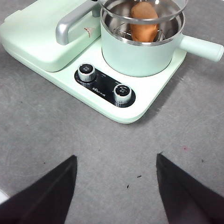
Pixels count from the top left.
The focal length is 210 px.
Q1. Need to know the nearer one: the spot at pixel (47,83) or the spot at pixel (123,59).
A1. spot at pixel (123,59)

Q2. Is distance camera to the spot at pixel (178,41) smaller than 20 centimeters? True or false?
A2. False.

Q3. If I drew a straight line from the potatoes at (144,31) to the spot at pixel (113,79), how long would it be (centimeters)? Leave out the unit.
A3. 10.5

Q4. The potatoes at (144,31) is how far from the camera (centimeters)? Leave out the unit.
A4. 38.9

Q5. what's the real distance the spot at pixel (47,83) to the spot at pixel (220,137)
(Unit: centimeters) Leave out the unit.
A5. 38.4

Q6. Need depth of the spot at pixel (131,34) from the camera. (Unit: centimeters) Leave out the unit.
A6. 41.8

Q7. Check whether the distance from the camera to the spot at pixel (113,79) is below 60 centimeters. True or false?
A7. True.

Q8. Depth reading at the spot at pixel (138,172) (centimeters)? Leave out the unit.
A8. 38.0

